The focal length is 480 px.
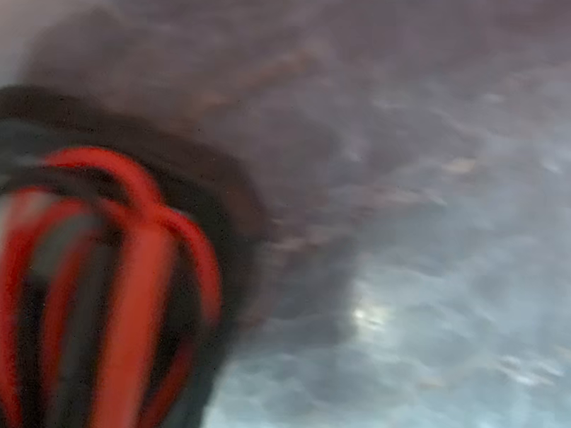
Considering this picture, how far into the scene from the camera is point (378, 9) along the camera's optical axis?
11.2cm

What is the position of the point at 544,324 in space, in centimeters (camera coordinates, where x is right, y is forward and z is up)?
(6.1, 13.3, -2.5)

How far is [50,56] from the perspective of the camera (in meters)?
0.100

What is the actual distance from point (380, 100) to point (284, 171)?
1.03 inches

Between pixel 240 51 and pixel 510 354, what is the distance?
9.6 centimetres

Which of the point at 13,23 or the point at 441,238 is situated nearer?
the point at 13,23

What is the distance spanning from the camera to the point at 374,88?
11.5 centimetres

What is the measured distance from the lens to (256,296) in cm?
12.0

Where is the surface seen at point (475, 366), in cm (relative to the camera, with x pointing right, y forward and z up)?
(4.6, 13.2, -3.6)

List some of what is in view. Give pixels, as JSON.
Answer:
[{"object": "dark multimeter", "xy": [94, 271]}]

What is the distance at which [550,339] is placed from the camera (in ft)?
0.439

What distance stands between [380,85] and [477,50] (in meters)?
0.022

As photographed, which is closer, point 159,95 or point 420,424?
point 159,95

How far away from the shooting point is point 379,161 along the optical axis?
4.66 inches

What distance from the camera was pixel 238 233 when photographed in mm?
116

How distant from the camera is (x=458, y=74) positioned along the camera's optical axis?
0.386 ft

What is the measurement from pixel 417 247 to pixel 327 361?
0.034m
